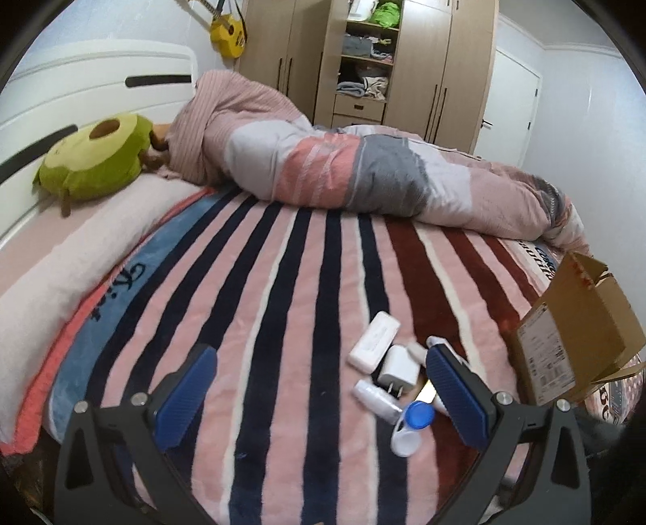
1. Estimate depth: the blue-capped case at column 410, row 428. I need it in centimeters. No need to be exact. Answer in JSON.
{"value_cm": 20}
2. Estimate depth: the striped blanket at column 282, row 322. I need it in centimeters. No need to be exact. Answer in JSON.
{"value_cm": 31}
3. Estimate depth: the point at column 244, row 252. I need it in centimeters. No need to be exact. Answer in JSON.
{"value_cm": 41}
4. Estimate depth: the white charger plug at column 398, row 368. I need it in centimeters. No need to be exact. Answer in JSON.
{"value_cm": 25}
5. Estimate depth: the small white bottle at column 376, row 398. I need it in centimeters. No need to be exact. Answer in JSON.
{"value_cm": 23}
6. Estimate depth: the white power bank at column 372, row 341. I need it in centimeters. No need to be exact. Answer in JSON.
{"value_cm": 28}
